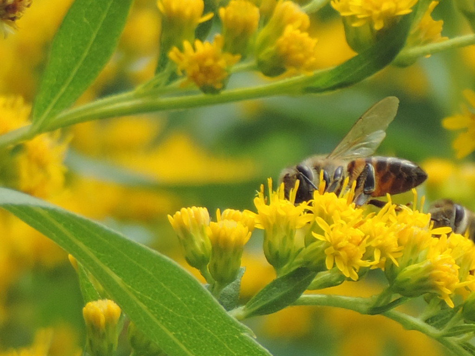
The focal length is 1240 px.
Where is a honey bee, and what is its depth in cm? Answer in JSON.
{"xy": [358, 163], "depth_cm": 12.4}
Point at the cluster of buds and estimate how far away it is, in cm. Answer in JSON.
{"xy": [214, 241], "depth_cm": 10.0}
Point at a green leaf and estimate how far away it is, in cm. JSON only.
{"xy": [364, 60], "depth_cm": 9.9}
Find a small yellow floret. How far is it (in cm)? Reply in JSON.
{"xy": [280, 224], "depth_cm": 10.1}
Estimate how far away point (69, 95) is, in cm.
10.4
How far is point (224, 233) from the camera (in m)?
0.099
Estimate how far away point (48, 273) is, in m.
0.145
